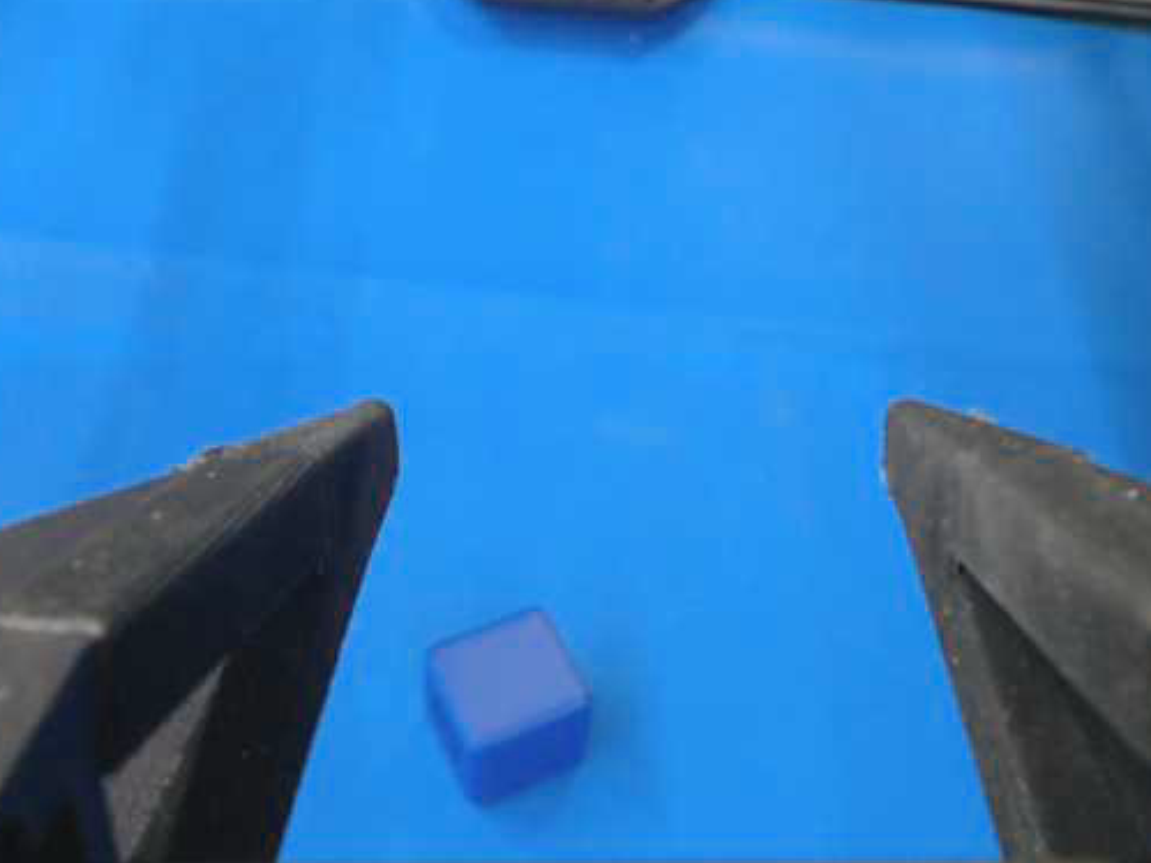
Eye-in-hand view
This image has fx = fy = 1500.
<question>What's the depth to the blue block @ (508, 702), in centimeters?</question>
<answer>The camera is 44.6 cm from the blue block @ (508, 702).</answer>
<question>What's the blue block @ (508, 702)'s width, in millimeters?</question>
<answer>47 mm wide.</answer>
